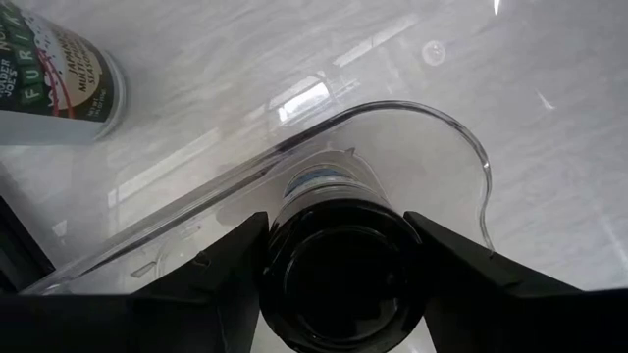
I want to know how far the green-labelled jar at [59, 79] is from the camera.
129mm
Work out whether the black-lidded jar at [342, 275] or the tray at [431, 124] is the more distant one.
the tray
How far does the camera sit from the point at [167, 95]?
186mm
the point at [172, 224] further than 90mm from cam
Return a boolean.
true
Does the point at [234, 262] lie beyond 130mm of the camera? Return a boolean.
false
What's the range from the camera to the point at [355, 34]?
188mm
